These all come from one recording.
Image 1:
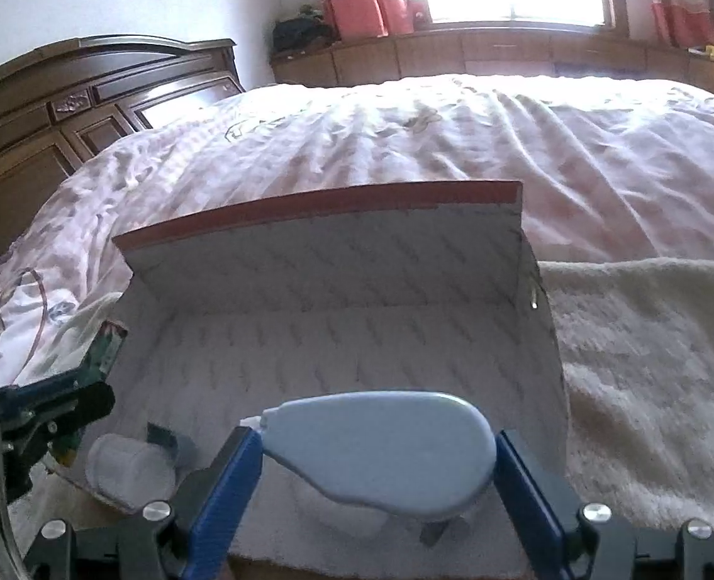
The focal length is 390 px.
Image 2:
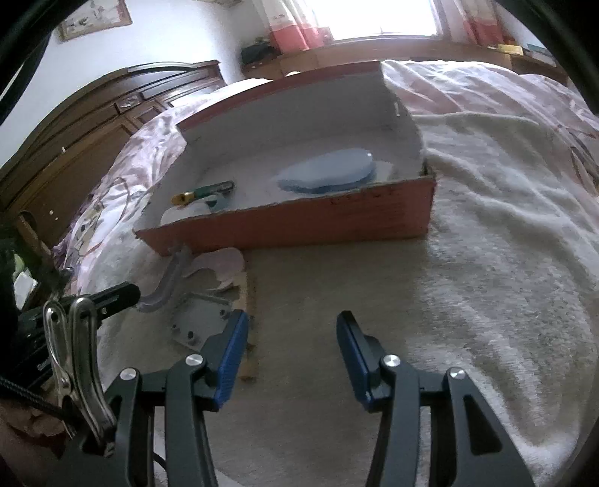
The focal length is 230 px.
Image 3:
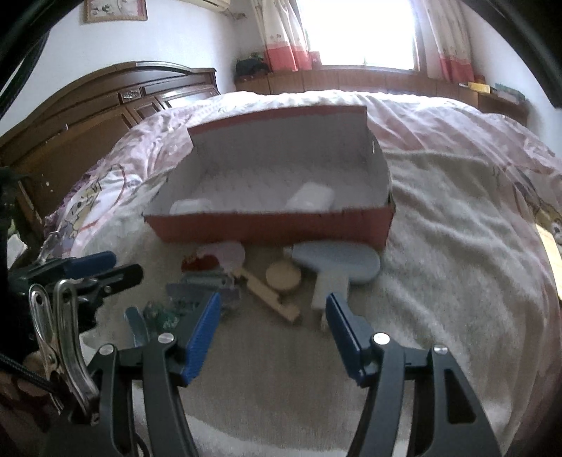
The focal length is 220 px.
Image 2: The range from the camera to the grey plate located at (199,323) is 16.2 cm.
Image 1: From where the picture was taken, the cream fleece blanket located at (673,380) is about 15.9 cm away.
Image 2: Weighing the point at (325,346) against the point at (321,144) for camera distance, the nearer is the point at (325,346).
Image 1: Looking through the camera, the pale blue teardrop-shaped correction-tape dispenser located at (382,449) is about 10.6 cm away.
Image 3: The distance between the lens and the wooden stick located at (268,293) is 17.7 cm.
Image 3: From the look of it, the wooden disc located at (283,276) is 18.5 cm from the camera.
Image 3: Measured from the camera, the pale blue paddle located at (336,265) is 17.1 cm away.
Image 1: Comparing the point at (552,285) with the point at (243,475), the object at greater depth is the point at (552,285).
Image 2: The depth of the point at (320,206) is 14.0 cm.
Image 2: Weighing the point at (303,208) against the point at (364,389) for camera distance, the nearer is the point at (364,389).
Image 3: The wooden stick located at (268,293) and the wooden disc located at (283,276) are 2.1 cm apart.
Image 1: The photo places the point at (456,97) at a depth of 50.4 cm.
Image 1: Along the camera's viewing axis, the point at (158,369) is 26.7 cm out.
